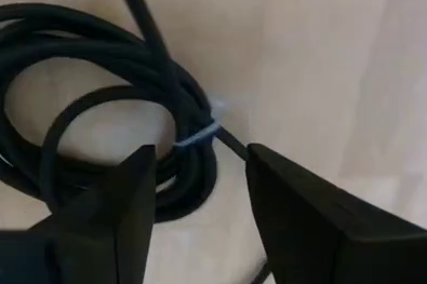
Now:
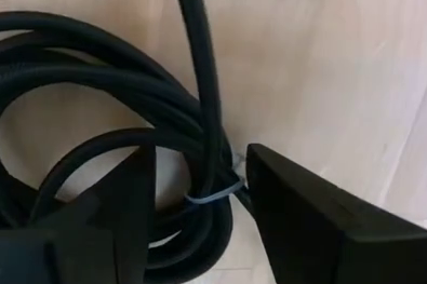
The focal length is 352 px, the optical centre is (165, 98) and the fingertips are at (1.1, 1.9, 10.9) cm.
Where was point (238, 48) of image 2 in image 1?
[200, 30]
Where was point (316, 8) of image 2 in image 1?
out of view
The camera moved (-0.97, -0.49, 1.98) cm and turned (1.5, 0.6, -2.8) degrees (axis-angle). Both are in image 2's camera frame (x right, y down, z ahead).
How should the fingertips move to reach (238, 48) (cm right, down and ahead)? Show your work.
In image 1: (200, 30)
Lens distortion: small
With the camera's turn undone = (200, 30) rotated by (-1.5, -0.6, 2.8) degrees = (199, 41)
Disparity in x = 199 − 238 = -39 px
Pixels from centre = 199 − 165 = 34 px
Depth = (focal length × move right − pixels from centre × move ahead) / disparity = (352 × (-0.97) − 34 × 1.98) / (-39) = (-341.44 − 67.32) / (-39) = -408.76 / (-39) = 10.5 cm
Right of the camera = (x − centre x) × depth / focal length = (238 − 165) × 10.5 / 352 = 2.2 cm
Down from the camera = (y − centre y) × depth / focal length = (48 − 98) × 10.5 / 352 = -1.5 cm
Offset = (right, down, depth) − fingertips = (2.2, -1.5, 10.5) − (1.1, 1.9, 10.9) = (1.1, -3.4, -0.4) cm
Between the fingers? no
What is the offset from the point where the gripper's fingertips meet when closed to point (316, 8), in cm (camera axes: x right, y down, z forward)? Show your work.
In image 1: out of view, so can't triangulate
Depth by eye ≈ 10.4 cm
Right of the camera = (x − centre x) × depth / focal length = (316 − 165) × 10.4 / 352 = 4.5 cm
Down from the camera = (y − centre y) × depth / focal length = (8 − 98) × 10.4 / 352 = -2.7 cm
Offset = (right, down, depth) − fingertips = (4.5, -2.7, 10.4) − (1.1, 1.9, 10.9) = (3.4, -4.6, -0.5) cm
Between the fingers? no
